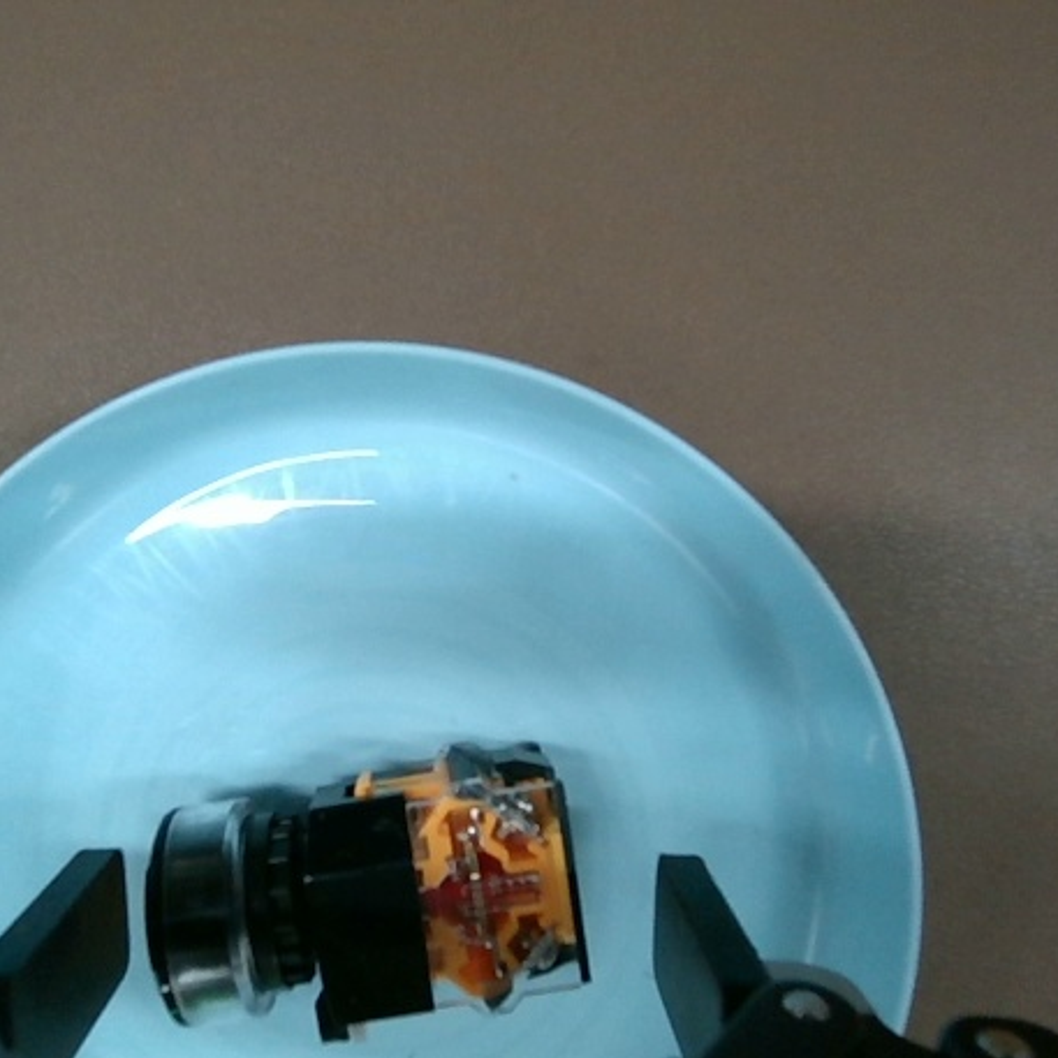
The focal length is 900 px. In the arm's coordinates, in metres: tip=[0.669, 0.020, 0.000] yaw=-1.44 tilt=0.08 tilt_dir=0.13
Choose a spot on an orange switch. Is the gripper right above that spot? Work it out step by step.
Orange switch: pixel (373, 910)
Where the gripper would land: (391, 904)
Gap right in the image ≈ -0.001 m
Gap up in the image ≈ 0.009 m
Image right, in the arm's axes = (cos(yaw), sin(yaw)) = (cos(-1.44), sin(-1.44)) = (0.130, -0.991)
Image up, in the arm's axes = (-sin(yaw), cos(yaw)) = (0.991, 0.130)
Move = gap right × image right + gap up × image up = -0.001 × (0.130, -0.991) + 0.009 × (0.991, 0.130) = (0.009, 0.002) m
Goal = tip + move = (0.669, 0.020) + (0.009, 0.002) = (0.678, 0.022) m
Length of the move = √(0.009² + 0.002²) = 0.009 m
Lined up (within 0.02 m)? 0.009 < 0.02, so yes
